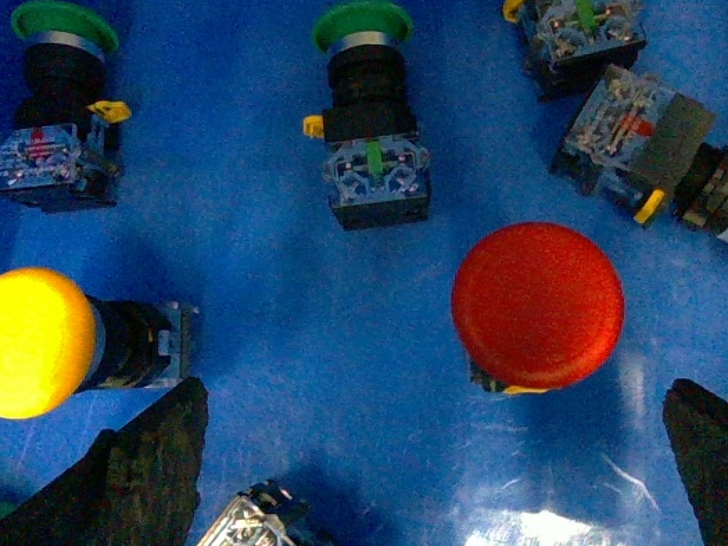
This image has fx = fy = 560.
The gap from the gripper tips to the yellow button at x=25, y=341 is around 97mm.
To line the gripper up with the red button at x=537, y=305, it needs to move 25mm to the right.
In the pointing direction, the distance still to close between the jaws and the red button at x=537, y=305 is 20mm.
